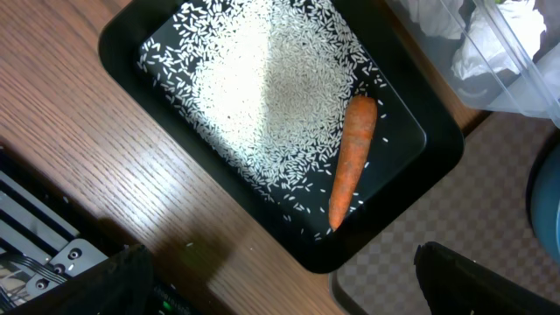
The distance from the camera to pixel (177, 117) is 25 cm.
Of pixel (367, 262) and pixel (297, 62), the more remote from the camera is pixel (367, 262).
In camera coordinates, pixel (37, 73) has a depth of 23 cm.
The camera is separated from pixel (202, 277) by 29 cm.
From where the picture was taken, pixel (115, 178) is about 26 cm away.
